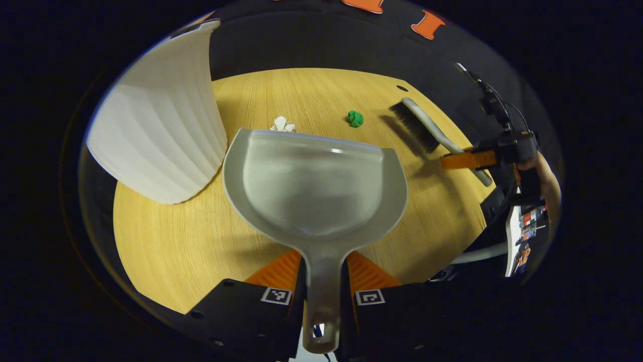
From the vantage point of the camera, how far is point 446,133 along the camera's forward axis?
1.198ft

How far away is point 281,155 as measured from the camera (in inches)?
6.95

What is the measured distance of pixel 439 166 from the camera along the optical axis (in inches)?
10.82

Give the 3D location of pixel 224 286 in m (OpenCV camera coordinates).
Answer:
(-0.054, 0.066, 0.060)

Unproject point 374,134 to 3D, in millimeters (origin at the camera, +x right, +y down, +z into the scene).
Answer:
(105, -109, 290)

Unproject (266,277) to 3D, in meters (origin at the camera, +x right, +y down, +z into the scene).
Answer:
(-0.035, 0.069, 0.085)

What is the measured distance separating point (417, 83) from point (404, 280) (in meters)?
0.895

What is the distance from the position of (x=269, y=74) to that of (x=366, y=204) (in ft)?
1.673

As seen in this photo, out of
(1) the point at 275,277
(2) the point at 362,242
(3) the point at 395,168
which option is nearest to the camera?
(1) the point at 275,277

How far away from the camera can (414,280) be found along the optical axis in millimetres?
159

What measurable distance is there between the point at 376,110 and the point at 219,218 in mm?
404

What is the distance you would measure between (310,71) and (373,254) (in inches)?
23.17

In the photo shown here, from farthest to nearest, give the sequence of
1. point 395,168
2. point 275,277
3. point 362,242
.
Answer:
point 395,168 > point 362,242 > point 275,277

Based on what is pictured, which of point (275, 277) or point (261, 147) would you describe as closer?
point (275, 277)

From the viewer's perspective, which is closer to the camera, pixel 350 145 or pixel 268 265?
pixel 268 265

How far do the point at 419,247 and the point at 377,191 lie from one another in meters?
0.120

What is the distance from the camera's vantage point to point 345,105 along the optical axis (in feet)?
1.082

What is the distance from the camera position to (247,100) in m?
0.297

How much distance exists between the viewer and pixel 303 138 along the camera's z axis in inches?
6.86

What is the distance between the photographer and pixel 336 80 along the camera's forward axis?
397mm

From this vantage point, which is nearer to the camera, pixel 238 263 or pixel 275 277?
pixel 275 277

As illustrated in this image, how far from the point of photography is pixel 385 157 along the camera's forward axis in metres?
0.194

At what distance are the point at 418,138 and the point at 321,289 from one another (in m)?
0.370
